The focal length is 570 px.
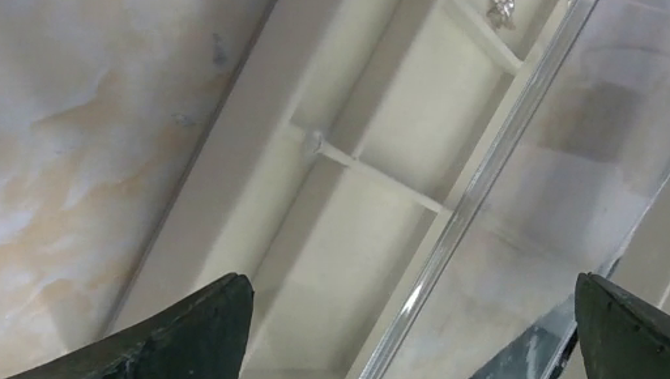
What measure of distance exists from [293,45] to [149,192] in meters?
0.069

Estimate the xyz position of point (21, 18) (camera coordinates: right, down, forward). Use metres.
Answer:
(-0.078, -0.043, 0.154)

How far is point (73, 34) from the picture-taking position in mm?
163

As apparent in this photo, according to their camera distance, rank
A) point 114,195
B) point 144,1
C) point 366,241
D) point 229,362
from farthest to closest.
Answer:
point 366,241, point 114,195, point 144,1, point 229,362

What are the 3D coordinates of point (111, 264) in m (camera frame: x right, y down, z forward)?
(-0.074, 0.026, 0.200)

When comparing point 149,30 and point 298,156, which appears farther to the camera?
point 298,156

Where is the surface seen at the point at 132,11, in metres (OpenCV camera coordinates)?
(-0.056, -0.050, 0.169)

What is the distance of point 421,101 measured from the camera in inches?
10.00

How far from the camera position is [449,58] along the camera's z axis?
253mm

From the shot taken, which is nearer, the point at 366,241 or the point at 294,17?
the point at 294,17

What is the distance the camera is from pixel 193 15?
0.179m

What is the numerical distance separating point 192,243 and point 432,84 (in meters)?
0.127

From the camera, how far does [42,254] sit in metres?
0.185

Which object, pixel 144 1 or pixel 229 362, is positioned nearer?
pixel 229 362

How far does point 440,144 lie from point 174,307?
18.6 cm

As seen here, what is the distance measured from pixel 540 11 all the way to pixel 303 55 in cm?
16.0

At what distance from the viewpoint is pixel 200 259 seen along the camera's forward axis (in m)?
0.189

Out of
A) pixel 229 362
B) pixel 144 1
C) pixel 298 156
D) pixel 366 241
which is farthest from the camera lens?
pixel 366 241

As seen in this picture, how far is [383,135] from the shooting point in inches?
9.77

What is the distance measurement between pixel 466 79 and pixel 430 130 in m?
0.030

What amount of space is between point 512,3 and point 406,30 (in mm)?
71

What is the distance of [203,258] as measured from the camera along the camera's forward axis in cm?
18.9

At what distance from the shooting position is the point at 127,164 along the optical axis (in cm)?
18.7
